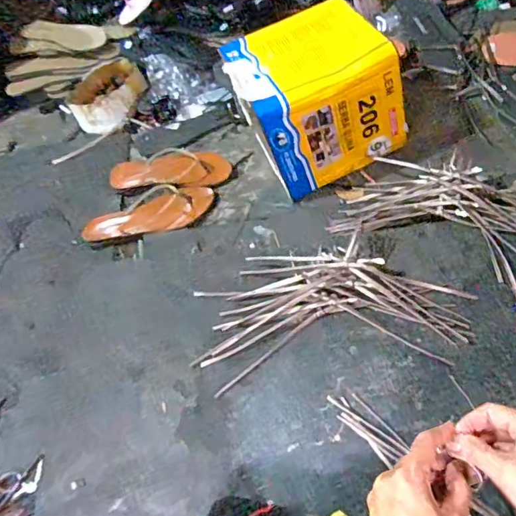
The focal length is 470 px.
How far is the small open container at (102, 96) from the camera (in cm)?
113.0
